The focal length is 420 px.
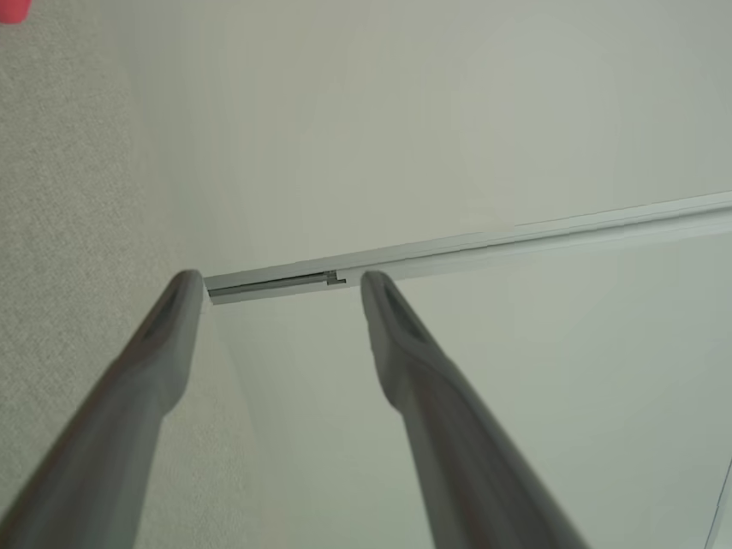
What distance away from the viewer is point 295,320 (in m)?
0.804

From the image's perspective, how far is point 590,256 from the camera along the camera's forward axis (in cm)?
79.8

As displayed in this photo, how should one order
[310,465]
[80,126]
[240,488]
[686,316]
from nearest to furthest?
[80,126]
[240,488]
[686,316]
[310,465]

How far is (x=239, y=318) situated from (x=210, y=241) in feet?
0.554

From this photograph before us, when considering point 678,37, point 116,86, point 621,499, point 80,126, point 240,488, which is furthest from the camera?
point 621,499

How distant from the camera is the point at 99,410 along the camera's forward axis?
0.205 feet

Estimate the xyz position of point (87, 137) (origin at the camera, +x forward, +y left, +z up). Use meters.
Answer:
(0.242, 0.179, 0.089)

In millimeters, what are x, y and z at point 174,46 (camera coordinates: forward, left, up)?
(554, 274, 331)

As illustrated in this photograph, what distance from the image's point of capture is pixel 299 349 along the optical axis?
83.6cm

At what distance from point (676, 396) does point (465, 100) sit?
77.8cm

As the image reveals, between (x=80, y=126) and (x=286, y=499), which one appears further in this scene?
(x=286, y=499)

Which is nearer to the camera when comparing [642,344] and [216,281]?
[216,281]

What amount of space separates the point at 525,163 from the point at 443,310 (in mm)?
291

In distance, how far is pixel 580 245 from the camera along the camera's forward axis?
30.99 inches

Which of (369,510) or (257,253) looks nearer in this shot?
(257,253)

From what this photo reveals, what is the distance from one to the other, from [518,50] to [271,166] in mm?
396

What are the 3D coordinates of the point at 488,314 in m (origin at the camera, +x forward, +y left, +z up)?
(0.835, -0.224, -0.075)

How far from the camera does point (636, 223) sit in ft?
2.564

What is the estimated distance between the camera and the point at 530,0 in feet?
1.938

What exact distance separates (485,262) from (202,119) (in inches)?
21.10

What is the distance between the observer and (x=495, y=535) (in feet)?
0.191

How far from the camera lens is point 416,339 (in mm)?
86

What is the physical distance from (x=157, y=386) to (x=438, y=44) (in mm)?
649
